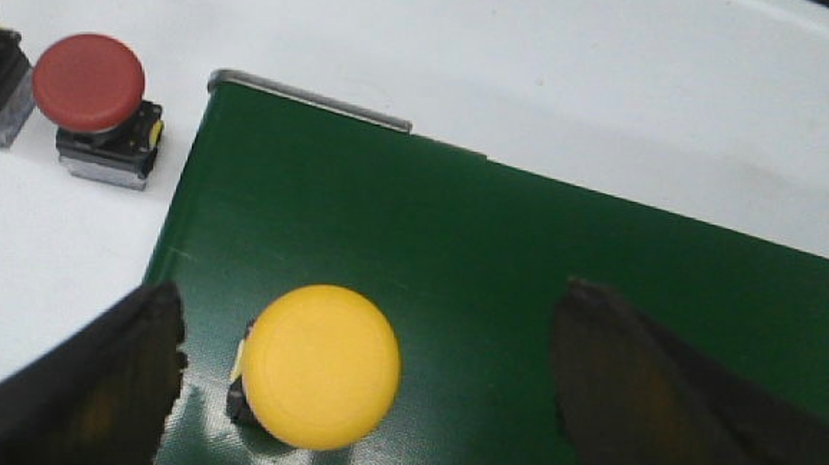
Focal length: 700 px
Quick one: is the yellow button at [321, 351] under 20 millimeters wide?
no
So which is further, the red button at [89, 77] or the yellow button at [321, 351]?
the red button
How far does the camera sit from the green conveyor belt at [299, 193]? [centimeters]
25.9 centimeters
